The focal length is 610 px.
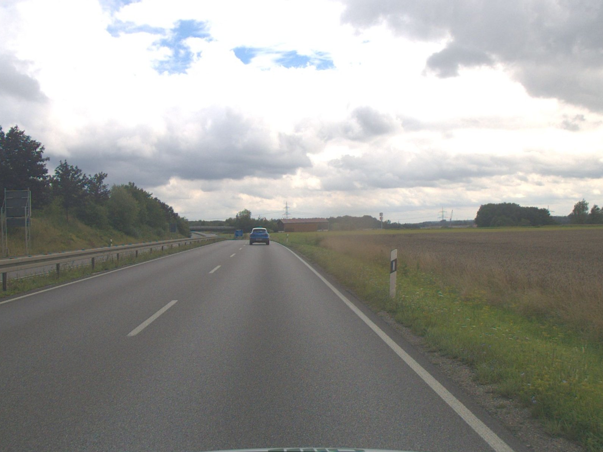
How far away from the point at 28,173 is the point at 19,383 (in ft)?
178

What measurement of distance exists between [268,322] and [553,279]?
8000mm

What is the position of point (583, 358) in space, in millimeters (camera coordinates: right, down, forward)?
(3144, 1404, 6878)

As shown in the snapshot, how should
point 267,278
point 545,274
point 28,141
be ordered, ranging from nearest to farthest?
point 545,274
point 267,278
point 28,141

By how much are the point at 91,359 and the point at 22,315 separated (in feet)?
14.7

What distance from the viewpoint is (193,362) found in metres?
6.78

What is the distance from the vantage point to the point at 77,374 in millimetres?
6212

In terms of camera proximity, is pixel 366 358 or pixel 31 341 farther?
pixel 31 341

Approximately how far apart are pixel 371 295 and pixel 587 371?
7.22m

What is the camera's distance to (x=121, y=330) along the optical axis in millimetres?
8902

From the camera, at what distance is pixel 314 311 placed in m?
11.0

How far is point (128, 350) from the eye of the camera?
752cm

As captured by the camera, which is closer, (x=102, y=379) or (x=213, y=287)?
(x=102, y=379)

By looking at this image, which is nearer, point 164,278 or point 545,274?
point 545,274

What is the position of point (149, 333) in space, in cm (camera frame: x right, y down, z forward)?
(-217, 146, 865)

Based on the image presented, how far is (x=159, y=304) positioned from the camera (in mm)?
11919

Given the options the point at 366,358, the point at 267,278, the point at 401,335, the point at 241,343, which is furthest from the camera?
the point at 267,278

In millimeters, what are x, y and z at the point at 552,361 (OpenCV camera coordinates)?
(2537, 1310, 6236)

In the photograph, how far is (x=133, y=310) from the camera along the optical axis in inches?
434

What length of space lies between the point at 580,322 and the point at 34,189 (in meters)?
52.0

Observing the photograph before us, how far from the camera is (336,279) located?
1801 cm

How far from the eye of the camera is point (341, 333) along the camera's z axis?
868 centimetres

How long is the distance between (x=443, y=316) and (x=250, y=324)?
3.03m
